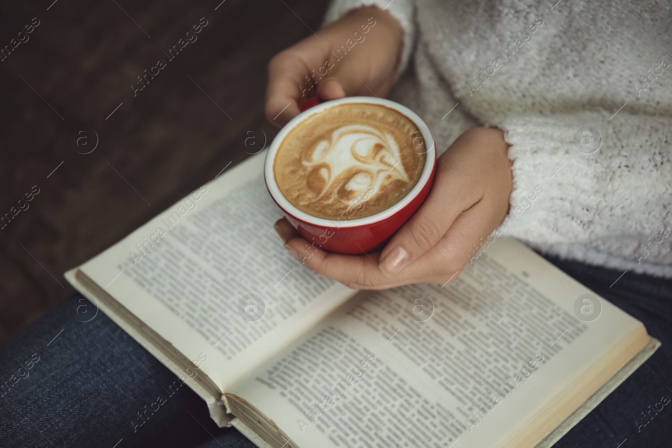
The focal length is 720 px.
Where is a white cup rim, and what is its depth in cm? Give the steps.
Location: (358, 220)
Endpoints: (265, 181), (435, 145)
Span in the image = √((435 − 265)² + (181 − 145)²) = 174 px
Actual span ≈ 9.4 cm
Distance from the camera = focal length × actual span ÷ span in the image = 720 × 9.4 ÷ 174 = 38.9 cm
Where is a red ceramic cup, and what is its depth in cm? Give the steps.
Location: (359, 227)
Endpoints: (294, 226), (435, 150)
Span in the image = √((435 − 294)² + (226 − 150)²) = 160 px
Actual span ≈ 8.7 cm
Distance from the camera = focal length × actual span ÷ span in the image = 720 × 8.7 ÷ 160 = 39.1 cm
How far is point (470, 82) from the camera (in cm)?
45.3
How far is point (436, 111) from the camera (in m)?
0.479
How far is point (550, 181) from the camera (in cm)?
40.6
